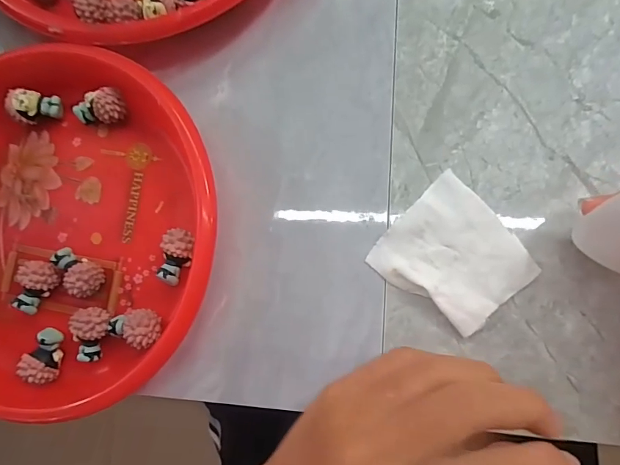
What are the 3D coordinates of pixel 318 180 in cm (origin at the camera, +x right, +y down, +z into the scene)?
(0.4, -2.8, 22.7)

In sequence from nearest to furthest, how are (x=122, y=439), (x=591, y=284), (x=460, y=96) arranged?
(x=591, y=284) < (x=460, y=96) < (x=122, y=439)

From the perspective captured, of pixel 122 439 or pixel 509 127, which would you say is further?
pixel 122 439

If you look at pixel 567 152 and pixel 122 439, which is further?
pixel 122 439

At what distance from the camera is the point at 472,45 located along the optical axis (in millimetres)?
224

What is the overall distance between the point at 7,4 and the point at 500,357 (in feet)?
1.069

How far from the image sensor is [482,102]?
0.720 feet

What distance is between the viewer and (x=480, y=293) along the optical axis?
0.204 m

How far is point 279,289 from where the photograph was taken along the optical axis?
0.220 meters

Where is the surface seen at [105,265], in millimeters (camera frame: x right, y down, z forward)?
(-116, 19, 230)

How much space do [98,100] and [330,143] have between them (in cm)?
12.8

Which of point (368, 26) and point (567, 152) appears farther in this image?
point (368, 26)

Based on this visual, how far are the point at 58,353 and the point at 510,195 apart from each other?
256mm

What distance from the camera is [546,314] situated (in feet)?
0.659

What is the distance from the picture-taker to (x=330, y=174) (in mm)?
227

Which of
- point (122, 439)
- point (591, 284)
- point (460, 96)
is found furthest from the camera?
point (122, 439)

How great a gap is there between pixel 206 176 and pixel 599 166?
19.3 cm

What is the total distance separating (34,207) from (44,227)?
0.015 meters

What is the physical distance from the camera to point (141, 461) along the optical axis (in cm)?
121.9

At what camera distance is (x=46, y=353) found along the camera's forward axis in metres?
0.218

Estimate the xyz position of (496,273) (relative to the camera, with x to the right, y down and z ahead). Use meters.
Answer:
(0.092, 0.021, 0.206)

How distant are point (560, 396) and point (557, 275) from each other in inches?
2.27

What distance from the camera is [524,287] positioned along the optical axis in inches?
8.01
